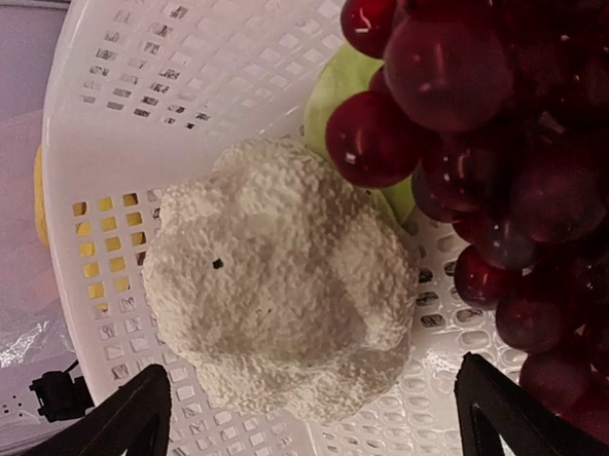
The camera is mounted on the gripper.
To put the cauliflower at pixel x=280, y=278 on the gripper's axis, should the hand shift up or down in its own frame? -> Up
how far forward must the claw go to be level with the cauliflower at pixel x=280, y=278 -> 16 millimeters
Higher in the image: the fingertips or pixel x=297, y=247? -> Pixel x=297, y=247
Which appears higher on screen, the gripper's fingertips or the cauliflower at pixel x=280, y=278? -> The cauliflower at pixel x=280, y=278
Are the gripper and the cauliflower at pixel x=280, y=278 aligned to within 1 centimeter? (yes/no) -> No
